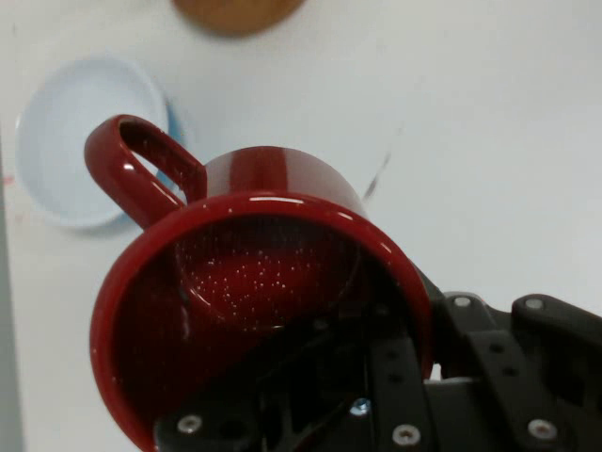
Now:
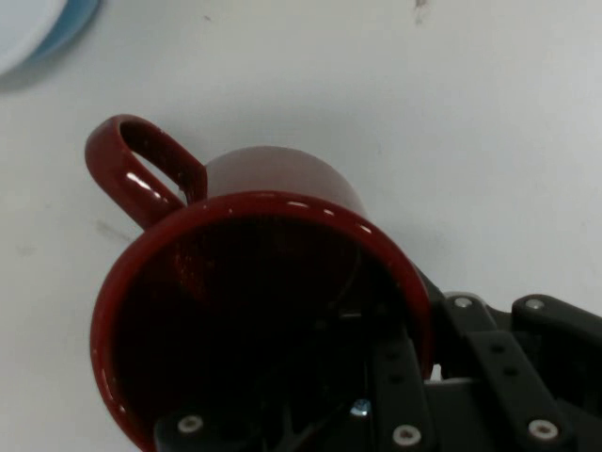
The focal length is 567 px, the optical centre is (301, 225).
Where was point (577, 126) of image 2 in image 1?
[459, 278]
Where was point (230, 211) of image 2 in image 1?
moved
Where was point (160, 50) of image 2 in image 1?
hidden
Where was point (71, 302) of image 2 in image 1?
hidden
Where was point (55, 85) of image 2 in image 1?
[130, 232]
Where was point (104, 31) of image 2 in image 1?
hidden
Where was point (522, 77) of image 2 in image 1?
[423, 244]
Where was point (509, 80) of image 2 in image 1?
[415, 245]
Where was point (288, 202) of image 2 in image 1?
moved
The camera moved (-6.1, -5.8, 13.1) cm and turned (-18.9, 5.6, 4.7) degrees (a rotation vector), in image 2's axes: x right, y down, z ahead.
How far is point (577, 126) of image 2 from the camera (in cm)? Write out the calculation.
Same point in image 1: (459, 278)
Lens distortion: small
With the camera's turn undone = (459, 278) rotated by (18.9, -5.6, -4.7) degrees = (400, 78)
Shift in x = 400 - 577 = -177 px
Pixels from centre = 400 - 301 = 99 px
Depth = (focal length * move right - pixels from centre * move ahead) / shift = (567 * (-6.1) - 99 * 13.1) / (-177) = (-3458.7 - 1296.9) / (-177) = -4755.6 / (-177) = 26.9 cm
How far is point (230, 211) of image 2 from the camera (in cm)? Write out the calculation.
Same point in image 1: it moved, so can't triangulate
Depth ≈ 14.1 cm
